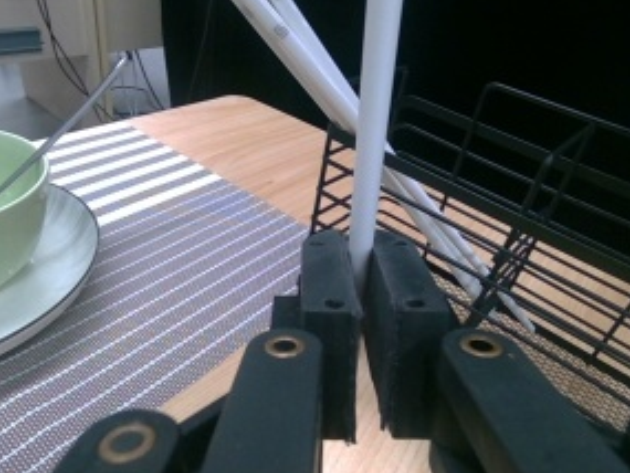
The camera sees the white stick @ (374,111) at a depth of 8.6 cm.
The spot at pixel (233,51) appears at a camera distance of 136.6 cm.
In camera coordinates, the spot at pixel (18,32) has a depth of 126.6 cm.
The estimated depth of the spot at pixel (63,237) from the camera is 30.5 cm.
